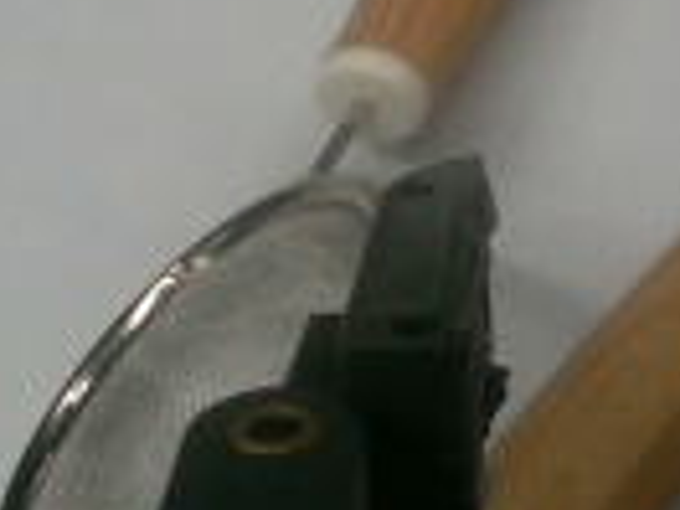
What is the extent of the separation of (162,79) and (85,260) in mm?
39

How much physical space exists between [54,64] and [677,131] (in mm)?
118

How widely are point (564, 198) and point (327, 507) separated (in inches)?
4.79

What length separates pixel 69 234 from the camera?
0.199m

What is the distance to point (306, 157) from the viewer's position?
19.7 cm

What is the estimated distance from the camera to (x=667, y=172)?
17.9cm

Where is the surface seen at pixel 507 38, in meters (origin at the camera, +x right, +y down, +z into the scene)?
(0.031, -0.039, 0.200)

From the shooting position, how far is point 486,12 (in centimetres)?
18.0

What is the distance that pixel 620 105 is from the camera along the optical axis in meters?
0.188

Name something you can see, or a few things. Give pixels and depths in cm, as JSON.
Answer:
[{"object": "wooden-handled spoon", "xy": [615, 425], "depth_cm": 14.1}]

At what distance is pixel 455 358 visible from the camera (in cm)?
7.8

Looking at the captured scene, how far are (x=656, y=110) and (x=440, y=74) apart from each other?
0.138ft

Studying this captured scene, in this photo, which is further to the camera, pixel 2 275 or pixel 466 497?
pixel 2 275

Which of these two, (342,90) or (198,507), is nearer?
(198,507)

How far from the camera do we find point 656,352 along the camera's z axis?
144 mm

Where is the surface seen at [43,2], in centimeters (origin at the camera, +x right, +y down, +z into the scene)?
(-5.8, -5.1, 23.1)

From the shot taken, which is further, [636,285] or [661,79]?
[661,79]

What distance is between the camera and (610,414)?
0.141 metres
